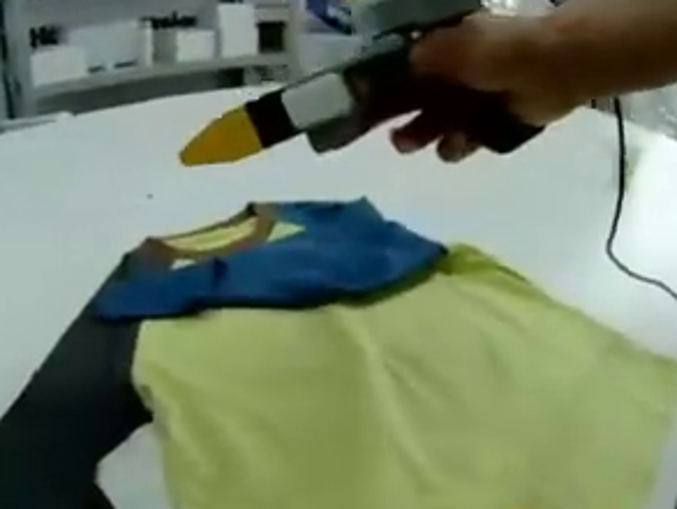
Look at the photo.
**Quick one: depth of pixel x=259, y=1 (cm)? Just the number.**
296.6

**In this photo, does pixel x=516, y=176 lie less than 160 cm from the point the shot was taken from?**
yes

**Depth estimate for pixel x=384, y=505, please. In cm, please. Just the number.**
22.3

**Can you tell how far pixel x=359, y=299 is from the camera (cm)? Just the number.**
38.6

**Say how much deeper pixel x=190, y=257 sits than pixel x=262, y=348. In cm, please. Just the number.**
9.5

